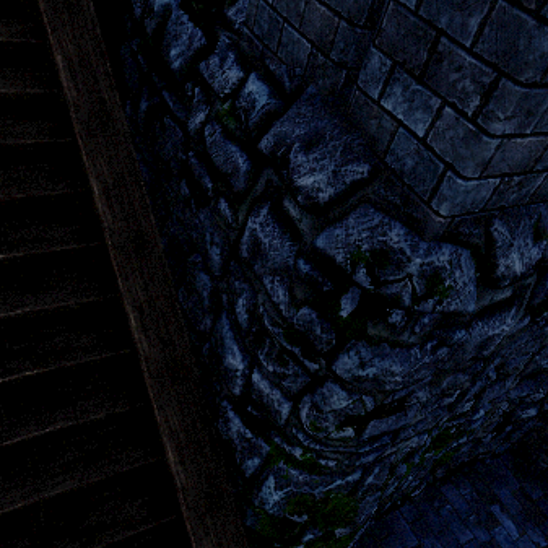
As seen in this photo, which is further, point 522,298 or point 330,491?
point 330,491

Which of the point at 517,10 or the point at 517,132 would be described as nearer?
the point at 517,10

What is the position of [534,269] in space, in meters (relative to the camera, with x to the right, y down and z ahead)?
(1.35, 0.00, 2.82)

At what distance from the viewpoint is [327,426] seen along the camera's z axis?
9.55ft

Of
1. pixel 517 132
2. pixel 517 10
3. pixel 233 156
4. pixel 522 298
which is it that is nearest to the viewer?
pixel 517 10

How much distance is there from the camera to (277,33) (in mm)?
3119

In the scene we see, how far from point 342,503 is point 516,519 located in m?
2.66

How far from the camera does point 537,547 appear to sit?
15.9 feet

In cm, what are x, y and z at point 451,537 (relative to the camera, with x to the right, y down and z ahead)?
(167, 250, 467)

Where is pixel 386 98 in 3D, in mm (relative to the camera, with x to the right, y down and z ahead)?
(496, -757, 2502)

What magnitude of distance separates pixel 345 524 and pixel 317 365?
1.59 m

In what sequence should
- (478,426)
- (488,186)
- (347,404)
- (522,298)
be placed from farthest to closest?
(478,426) → (522,298) → (347,404) → (488,186)

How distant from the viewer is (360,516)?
361 cm

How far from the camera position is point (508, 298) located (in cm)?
286

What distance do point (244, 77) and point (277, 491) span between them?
101 inches

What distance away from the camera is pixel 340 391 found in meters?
2.69

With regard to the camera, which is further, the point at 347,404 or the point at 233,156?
the point at 233,156

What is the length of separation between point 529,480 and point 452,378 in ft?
10.7

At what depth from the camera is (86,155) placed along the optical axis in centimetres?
363

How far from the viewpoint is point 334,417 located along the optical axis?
112 inches

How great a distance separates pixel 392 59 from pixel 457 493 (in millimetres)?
4281

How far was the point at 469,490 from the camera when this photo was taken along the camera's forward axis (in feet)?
16.8

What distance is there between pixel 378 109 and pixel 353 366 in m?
1.21
